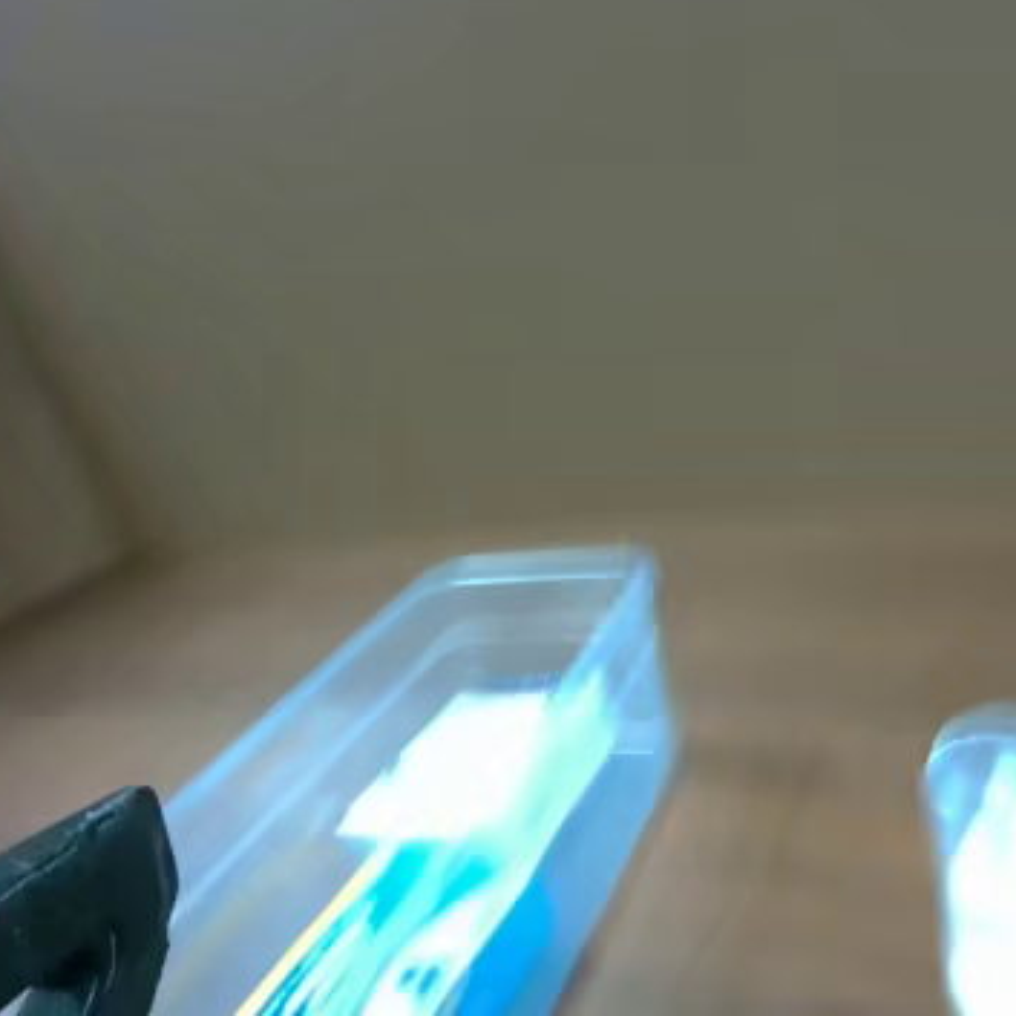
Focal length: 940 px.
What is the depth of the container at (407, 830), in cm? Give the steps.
Actual size ≈ 19.1 cm
Opposite edges: (191, 783), (666, 779)
Size in pixels = √((666 − 191)² + (783 − 779)²) = 475 px
Distance = focal length × actual size / size in pixels = 940 × 19.1 / 475 = 37.8 cm
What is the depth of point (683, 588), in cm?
59.6
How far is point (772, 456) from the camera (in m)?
0.65
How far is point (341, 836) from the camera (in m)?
0.39
